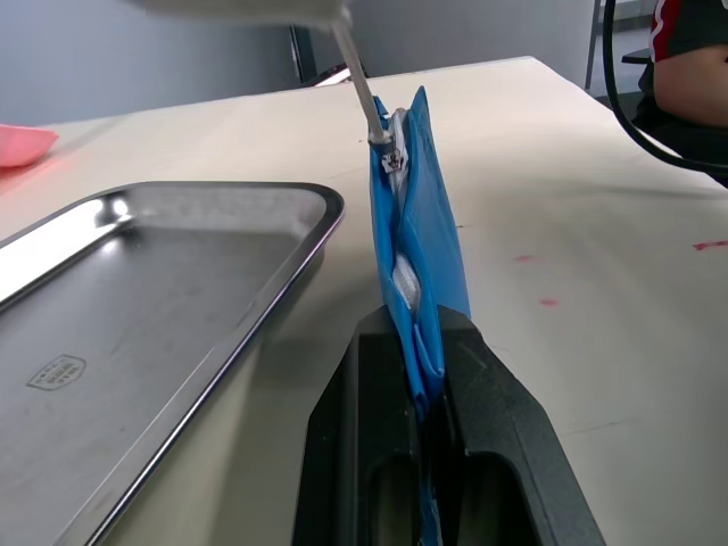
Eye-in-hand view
In terms of depth, which comes first from the camera: the spot at 237,406 or the blue fabric at 422,261?
the blue fabric at 422,261
Estimate how far from the lens the spot at 121,222 is. Use cm.
32.7 centimeters
Kindly provide the distance between the spot at 33,486 and the blue fabric at 422,261. Use cm.
17.1 centimeters
What's nearer the camera in this picture, the spot at 211,212 or the spot at 270,420?
the spot at 270,420
Determine whether the spot at 686,272 or the spot at 33,486 is closer to the camera.
the spot at 33,486
depth of the spot at 263,332
Use cm.
20.1 centimeters
